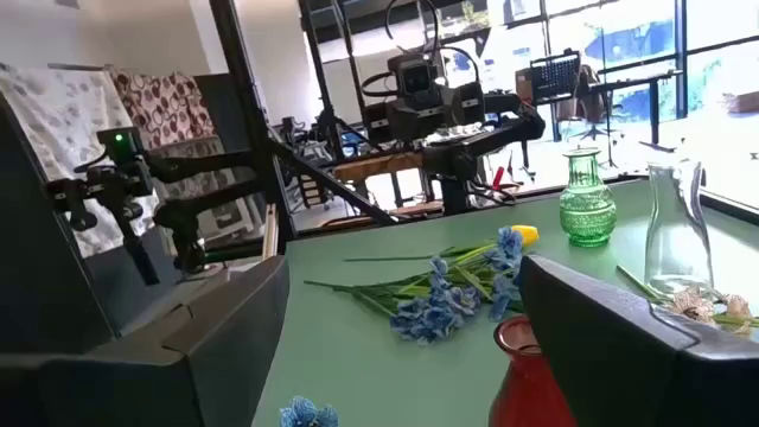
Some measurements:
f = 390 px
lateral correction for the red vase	right
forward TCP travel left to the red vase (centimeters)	8.1
